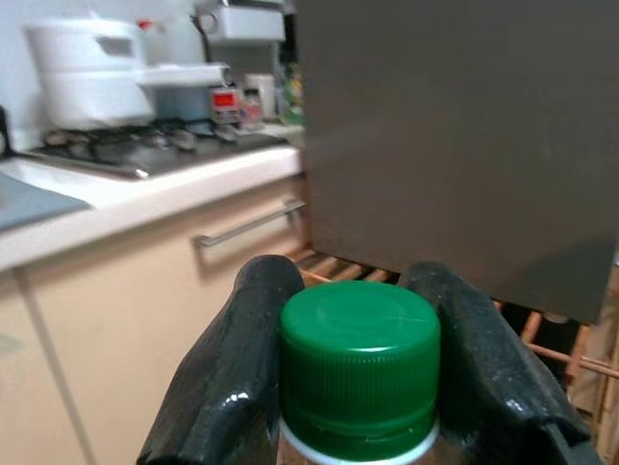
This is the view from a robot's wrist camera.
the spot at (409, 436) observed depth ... 64 millimetres
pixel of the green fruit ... not in the image
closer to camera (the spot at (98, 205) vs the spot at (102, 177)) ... the spot at (98, 205)
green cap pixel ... (359, 370)
